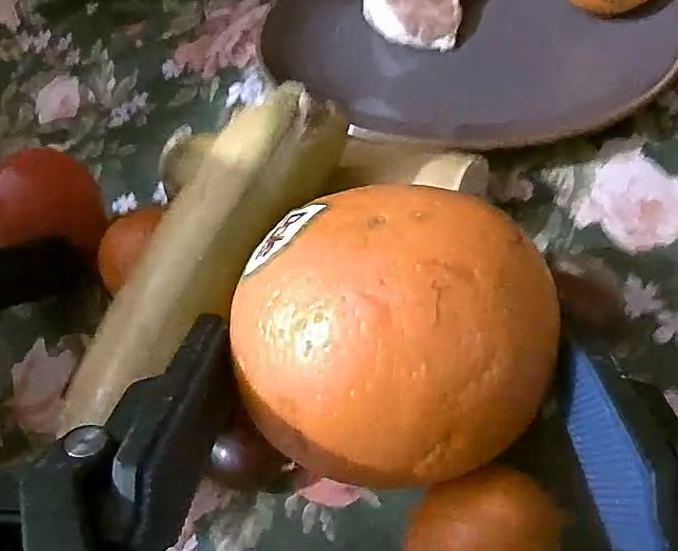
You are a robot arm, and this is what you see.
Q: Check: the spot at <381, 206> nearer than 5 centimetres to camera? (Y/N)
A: N
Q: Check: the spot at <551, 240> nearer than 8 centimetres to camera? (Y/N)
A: N
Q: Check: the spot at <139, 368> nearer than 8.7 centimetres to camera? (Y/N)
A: N
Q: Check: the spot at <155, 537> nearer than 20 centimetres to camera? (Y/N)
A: Y
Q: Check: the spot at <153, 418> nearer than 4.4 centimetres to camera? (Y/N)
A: N
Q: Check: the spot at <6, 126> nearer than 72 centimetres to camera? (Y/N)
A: Y
